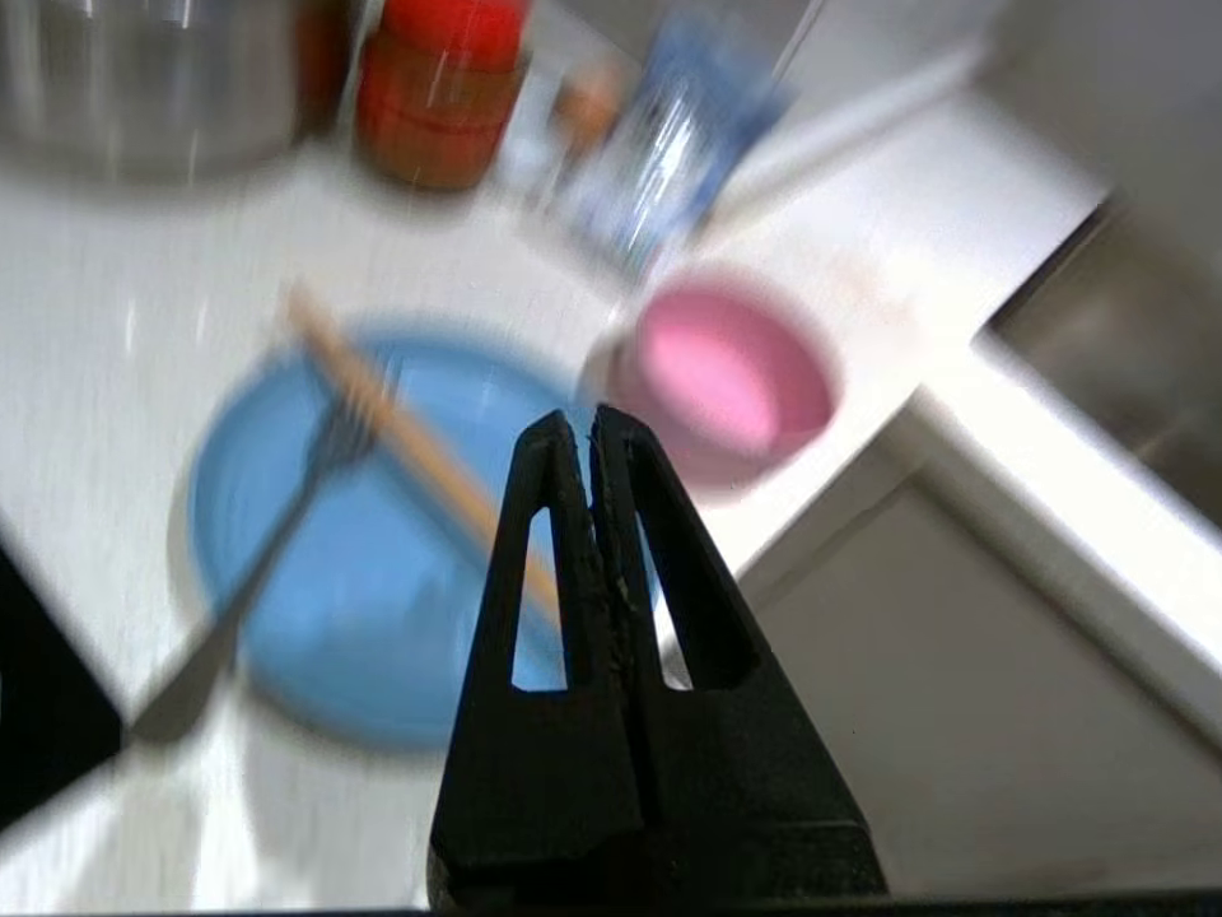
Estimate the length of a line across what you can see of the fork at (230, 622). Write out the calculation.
True size ≈ 16.2 cm
Endpoints: (154, 746), (360, 414)
Size in pixels = √((360 − 154)² + (746 − 414)²) = 391 px
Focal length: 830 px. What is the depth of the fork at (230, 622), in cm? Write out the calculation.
Depth = focal length × true size ÷ size in pixels = 830 × 16.2 ÷ 391 = 34.4 cm
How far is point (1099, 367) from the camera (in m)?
0.847
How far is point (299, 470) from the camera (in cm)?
36.0
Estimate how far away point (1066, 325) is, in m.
0.853
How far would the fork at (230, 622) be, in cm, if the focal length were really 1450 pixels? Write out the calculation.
Depth = focal length × true size ÷ size in pixels = 1450 × 16.2 ÷ 391 = 60.1 cm
